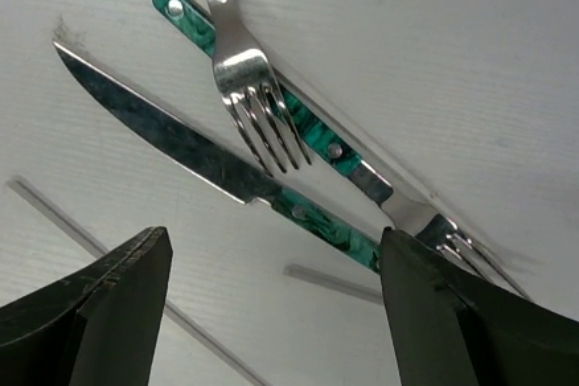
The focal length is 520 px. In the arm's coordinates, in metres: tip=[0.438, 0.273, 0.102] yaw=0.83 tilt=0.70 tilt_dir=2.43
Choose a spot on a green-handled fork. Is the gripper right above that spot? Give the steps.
Green-handled fork: at (316, 138)
Where the gripper would land: (280, 182)
Error right in the picture ~ 0.015 m
Error up in the picture ~ 0.021 m
Picture right, in the arm's axes = (cos(yaw), sin(yaw)) = (cos(0.83), sin(0.83)) = (0.675, 0.738)
Picture up, in the arm's axes = (-sin(yaw), cos(yaw)) = (-0.738, 0.675)
Move = error right * picture right + error up * picture up = 0.015 * (0.675, 0.738) + 0.021 * (-0.738, 0.675) = (-0.005, 0.025) m
New position = tip + move = (0.438, 0.273) + (-0.005, 0.025) = (0.433, 0.298) m
Length of the move = sqrt((-0.005)**2 + 0.025**2) = 0.025 m
Lined up (within 0.02 m)? 0.025 >= 0.02, so no
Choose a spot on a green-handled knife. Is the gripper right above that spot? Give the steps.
Green-handled knife: at (172, 132)
Where the gripper would land: (280, 182)
Error right in the picture ~ -0.049 m
Error up in the picture ~ 0.023 m
Picture right, in the arm's axes = (cos(yaw), sin(yaw)) = (cos(0.83), sin(0.83)) = (0.675, 0.738)
Picture up, in the arm's axes = (-sin(yaw), cos(yaw)) = (-0.738, 0.675)
Move = error right * picture right + error up * picture up = -0.049 * (0.675, 0.738) + 0.023 * (-0.738, 0.675) = (-0.050, -0.021) m
New position = tip + move = (0.438, 0.273) + (-0.050, -0.021) = (0.388, 0.252) m
Length of the move = sqrt((-0.050)**2 + (-0.021)**2) = 0.054 m
Lined up (within 0.02 m)? 0.054 >= 0.02, so no
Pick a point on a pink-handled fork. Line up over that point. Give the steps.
Pink-handled fork: at (224, 52)
Where the gripper would land: (280, 182)
Error right in the picture ~ -0.024 m
Error up in the picture ~ 0.058 m
Picture right, in the arm's axes = (cos(yaw), sin(yaw)) = (cos(0.83), sin(0.83)) = (0.675, 0.738)
Picture up, in the arm's axes = (-sin(yaw), cos(yaw)) = (-0.738, 0.675)
Move = error right * picture right + error up * picture up = -0.024 * (0.675, 0.738) + 0.058 * (-0.738, 0.675) = (-0.059, 0.021) m
New position = tip + move = (0.438, 0.273) + (-0.059, 0.021) = (0.379, 0.294) m
Length of the move = sqrt((-0.059)**2 + 0.021**2) = 0.063 m
Lined up to begin with (within 0.02 m)? 0.063 >= 0.02, so no
